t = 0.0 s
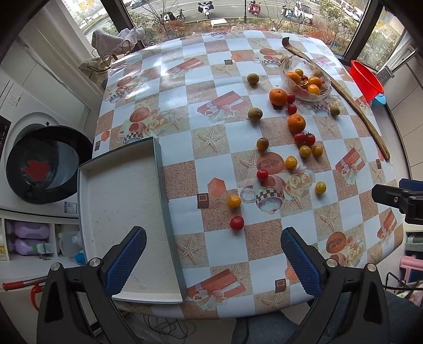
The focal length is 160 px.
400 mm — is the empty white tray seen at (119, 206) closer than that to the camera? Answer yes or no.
yes
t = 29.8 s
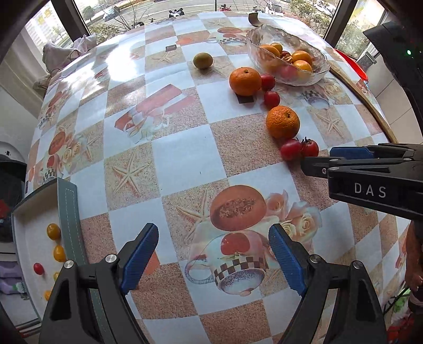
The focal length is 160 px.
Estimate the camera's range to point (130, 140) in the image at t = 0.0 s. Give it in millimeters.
315 mm
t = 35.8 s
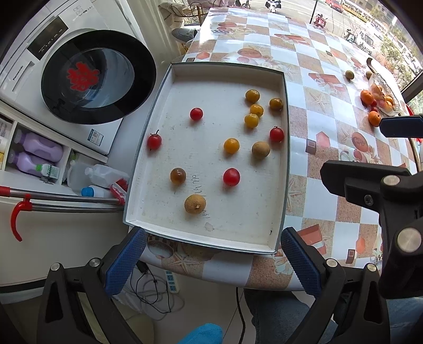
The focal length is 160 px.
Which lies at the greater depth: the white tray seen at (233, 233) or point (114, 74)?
point (114, 74)
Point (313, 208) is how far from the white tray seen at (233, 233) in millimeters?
129 mm
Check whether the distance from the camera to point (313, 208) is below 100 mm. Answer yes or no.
no
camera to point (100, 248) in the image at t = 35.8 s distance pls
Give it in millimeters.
526 mm
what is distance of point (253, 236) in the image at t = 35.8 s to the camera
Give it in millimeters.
211 mm
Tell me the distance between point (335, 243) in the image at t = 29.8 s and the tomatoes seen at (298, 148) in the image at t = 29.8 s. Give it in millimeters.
114 mm
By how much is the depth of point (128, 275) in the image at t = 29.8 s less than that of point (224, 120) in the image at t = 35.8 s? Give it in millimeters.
180 mm
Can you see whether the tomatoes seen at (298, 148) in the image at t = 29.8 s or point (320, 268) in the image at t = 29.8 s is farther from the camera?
the tomatoes seen at (298, 148) in the image at t = 29.8 s
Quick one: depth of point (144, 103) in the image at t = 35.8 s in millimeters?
918 mm
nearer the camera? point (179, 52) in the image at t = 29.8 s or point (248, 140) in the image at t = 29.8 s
point (248, 140) in the image at t = 29.8 s
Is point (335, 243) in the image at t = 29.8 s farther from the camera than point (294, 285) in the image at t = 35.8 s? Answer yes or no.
no
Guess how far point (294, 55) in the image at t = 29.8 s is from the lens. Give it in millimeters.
170 mm
